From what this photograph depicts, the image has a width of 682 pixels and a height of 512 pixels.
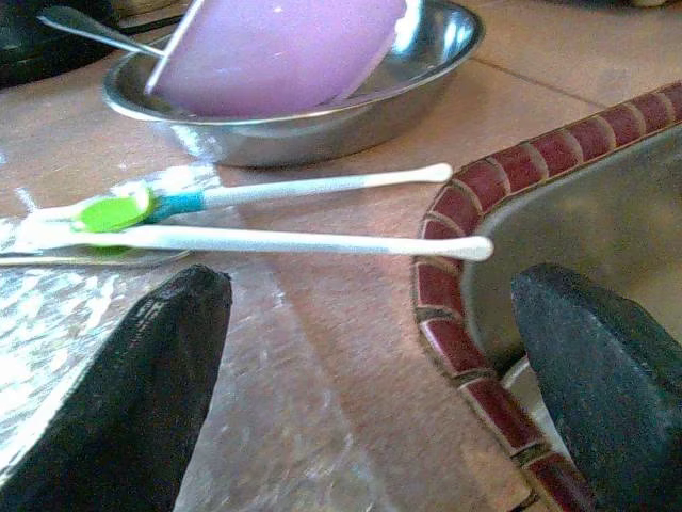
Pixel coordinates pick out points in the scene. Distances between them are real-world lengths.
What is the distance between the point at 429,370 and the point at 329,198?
0.079 m

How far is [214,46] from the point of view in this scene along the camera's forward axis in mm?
137

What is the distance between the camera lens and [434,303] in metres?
0.119

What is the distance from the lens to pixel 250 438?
0.095 m

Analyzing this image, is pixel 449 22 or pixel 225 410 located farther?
pixel 449 22

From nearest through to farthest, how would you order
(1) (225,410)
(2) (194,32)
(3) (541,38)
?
(1) (225,410) → (2) (194,32) → (3) (541,38)

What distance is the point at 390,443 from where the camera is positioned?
0.298ft

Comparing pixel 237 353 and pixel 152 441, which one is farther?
pixel 237 353

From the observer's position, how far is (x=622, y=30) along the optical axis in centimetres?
24.9

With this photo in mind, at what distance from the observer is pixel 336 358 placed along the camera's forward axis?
4.26 inches

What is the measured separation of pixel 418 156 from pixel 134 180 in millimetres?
123

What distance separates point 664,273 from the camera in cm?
27.1

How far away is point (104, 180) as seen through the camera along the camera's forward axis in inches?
7.47

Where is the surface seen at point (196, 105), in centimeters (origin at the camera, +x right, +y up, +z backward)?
(-5.4, 5.4, -15.8)

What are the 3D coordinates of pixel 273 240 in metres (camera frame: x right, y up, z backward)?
(-0.022, 0.003, -0.137)

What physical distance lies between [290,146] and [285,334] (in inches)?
3.08

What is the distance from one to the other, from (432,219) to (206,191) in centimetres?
8.5

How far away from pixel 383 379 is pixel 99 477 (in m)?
0.064

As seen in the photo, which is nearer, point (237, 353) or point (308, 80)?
point (237, 353)

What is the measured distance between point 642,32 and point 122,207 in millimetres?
285

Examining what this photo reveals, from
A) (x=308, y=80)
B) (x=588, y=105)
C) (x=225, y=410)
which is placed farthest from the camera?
(x=588, y=105)

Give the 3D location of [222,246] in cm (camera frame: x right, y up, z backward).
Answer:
(-3.9, 0.1, -13.7)

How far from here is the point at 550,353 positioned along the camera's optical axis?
0.085 meters
